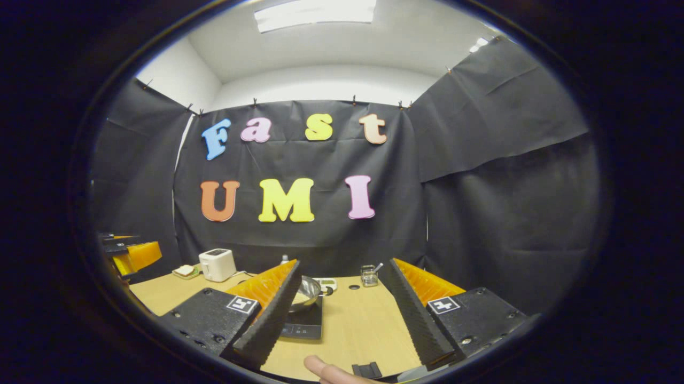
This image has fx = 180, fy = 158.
Q: Can you estimate how far the cooktop near (x=304, y=322) is from the pot near (x=306, y=290)? Tell me briefly.
A: roughly 17.4 cm
Q: the pot near (x=306, y=290) further than 100 cm from cam
A: No
Q: Pixel (x=300, y=179) and pixel (x=316, y=189): distance? Tell me briefly.
A: My estimate is 13.1 cm.
Q: What depth would a depth sensor at the camera report for pixel (x=300, y=179)? Tell me briefly.
A: About 110.8 cm.
Q: For this image, is the cooktop near (x=304, y=322) less than 26 cm away from the camera?
A: No
Q: Next, the distance between pixel (x=425, y=98) and pixel (x=447, y=303). Tell me briefly.
A: About 136.1 cm.
Q: From the camera's point of view, is pixel (x=447, y=303) or pixel (x=426, y=247) farther away? Tell me briefly.
A: That would be pixel (x=426, y=247).
Q: Between pixel (x=258, y=196) and pixel (x=330, y=103), which is further from where the shot was taken? Tell me briefly.
A: pixel (x=330, y=103)
